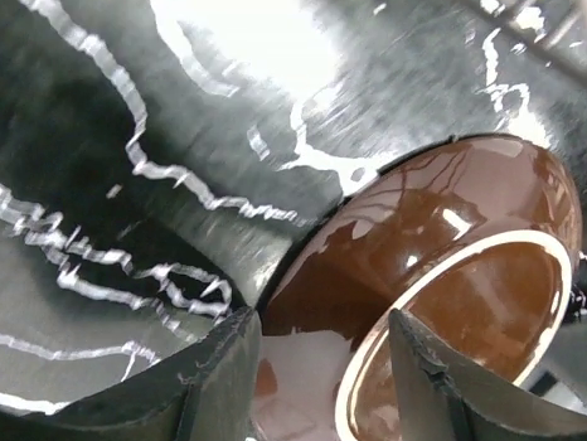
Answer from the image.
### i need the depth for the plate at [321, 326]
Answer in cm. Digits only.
14.6

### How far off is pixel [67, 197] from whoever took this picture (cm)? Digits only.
11.0

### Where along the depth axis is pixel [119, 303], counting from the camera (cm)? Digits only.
12.9

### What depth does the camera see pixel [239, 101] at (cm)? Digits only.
11.7

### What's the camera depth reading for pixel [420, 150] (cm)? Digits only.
14.9

